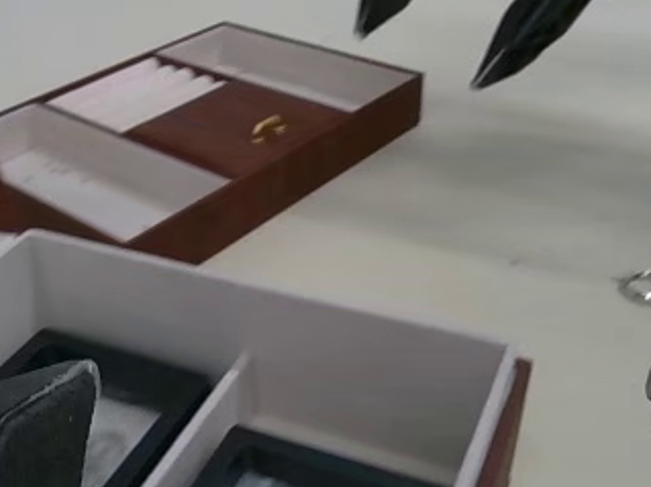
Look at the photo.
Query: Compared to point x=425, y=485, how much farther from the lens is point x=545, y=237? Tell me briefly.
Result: I'd say 141 mm.
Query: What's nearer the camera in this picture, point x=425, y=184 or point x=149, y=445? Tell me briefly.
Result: Point x=149, y=445 is closer.
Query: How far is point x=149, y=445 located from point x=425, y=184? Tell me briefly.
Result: Roughly 214 mm.
